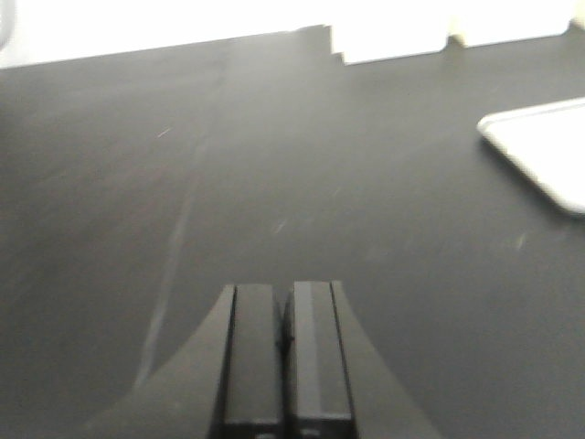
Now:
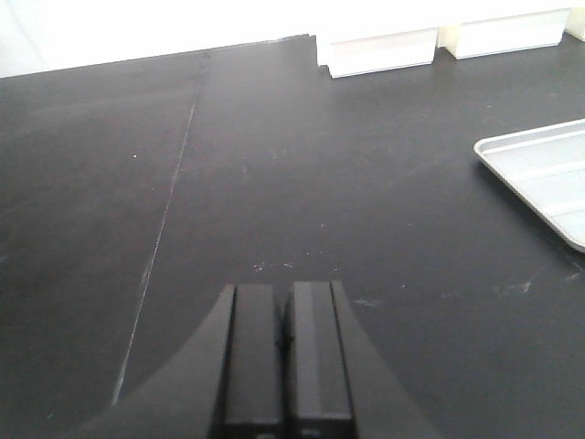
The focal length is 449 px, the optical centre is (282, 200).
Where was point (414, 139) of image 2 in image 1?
[423, 118]
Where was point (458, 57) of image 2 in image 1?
[467, 45]
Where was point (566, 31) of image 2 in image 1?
[572, 22]
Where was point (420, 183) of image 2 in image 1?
[427, 156]
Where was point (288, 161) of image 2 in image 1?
[304, 138]
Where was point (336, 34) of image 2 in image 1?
[351, 21]
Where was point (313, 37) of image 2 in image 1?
[329, 27]
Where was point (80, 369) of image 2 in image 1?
[123, 308]
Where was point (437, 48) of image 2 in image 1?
[448, 36]
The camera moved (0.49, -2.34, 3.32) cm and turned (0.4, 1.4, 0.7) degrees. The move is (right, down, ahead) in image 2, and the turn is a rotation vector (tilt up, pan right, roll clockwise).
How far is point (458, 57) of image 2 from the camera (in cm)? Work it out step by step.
In image 1: (467, 45)
Lens distortion: small
With the camera's turn undone = (467, 45) rotated by (-0.4, -1.4, -0.7) degrees = (452, 48)
Shift in y = 48 - 57 = -9 px, too small to triangulate
Estimated depth ≈ 56.4 cm
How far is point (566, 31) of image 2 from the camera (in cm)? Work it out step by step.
In image 1: (572, 22)
Lens distortion: small
With the camera's turn undone = (572, 22) rotated by (-0.4, -1.4, -0.7) degrees = (554, 25)
Shift in x = 554 - 566 = -12 px
Pixels from centre = 554 - 282 = 272 px
Depth = (focal length * move right - pixels from centre * move ahead) / shift = (449 * 0.49 - 272 * 3.32) / (-12) = (220.01 - 903.04) / (-12) = -683.03 / (-12) = 56.9 cm
